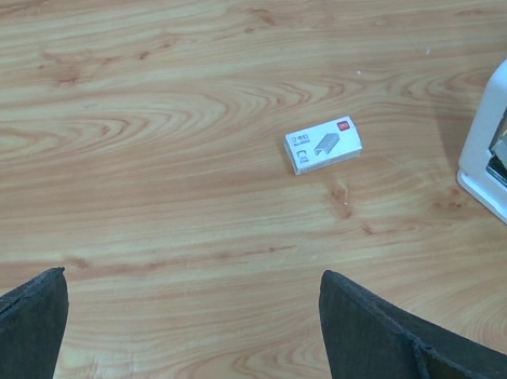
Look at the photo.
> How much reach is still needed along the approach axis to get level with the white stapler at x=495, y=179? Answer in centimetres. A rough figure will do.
About 16 centimetres.
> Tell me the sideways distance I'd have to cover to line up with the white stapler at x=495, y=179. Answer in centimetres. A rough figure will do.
22 centimetres to the right.
